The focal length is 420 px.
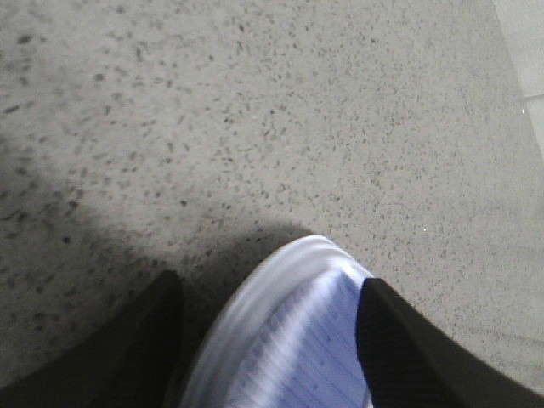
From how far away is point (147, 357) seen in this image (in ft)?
0.278

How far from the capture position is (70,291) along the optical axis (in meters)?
0.107

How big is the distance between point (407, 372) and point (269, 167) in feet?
0.300

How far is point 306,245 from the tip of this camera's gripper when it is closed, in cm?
3.1

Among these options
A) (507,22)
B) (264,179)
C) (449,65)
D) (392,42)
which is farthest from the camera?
(507,22)

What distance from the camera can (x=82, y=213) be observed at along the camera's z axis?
110 mm

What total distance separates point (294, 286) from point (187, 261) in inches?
1.35

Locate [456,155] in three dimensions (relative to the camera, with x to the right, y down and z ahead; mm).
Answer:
(122, -21, 281)

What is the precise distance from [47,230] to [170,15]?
73 mm

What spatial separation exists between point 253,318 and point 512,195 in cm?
32.6

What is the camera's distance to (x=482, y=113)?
12.50 inches

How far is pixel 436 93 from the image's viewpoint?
10.31 inches

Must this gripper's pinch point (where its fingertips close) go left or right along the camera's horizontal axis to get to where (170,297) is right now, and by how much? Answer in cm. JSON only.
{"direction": "left", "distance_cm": 2.4}

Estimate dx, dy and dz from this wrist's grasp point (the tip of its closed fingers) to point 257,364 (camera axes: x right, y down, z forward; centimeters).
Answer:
(-0.4, 2.0, 1.0)

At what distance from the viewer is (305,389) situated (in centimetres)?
14.0

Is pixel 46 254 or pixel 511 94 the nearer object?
pixel 46 254

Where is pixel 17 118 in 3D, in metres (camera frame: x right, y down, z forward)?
(-0.060, -0.016, 0.100)

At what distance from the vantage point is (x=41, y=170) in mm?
103

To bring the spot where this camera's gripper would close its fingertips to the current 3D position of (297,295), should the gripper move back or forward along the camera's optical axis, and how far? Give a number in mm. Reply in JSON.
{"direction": "forward", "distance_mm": 19}

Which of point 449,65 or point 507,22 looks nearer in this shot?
point 449,65

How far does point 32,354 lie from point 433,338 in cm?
9.1

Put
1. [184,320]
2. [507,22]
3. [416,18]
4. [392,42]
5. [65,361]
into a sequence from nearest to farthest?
[65,361] < [184,320] < [392,42] < [416,18] < [507,22]

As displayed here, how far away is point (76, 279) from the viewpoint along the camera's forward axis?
0.108 metres

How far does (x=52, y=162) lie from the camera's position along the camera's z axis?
10.5cm

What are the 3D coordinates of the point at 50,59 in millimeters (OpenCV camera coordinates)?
(-55, -32, 105)

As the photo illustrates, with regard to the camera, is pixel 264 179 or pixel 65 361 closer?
pixel 65 361

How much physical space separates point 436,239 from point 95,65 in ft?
0.708
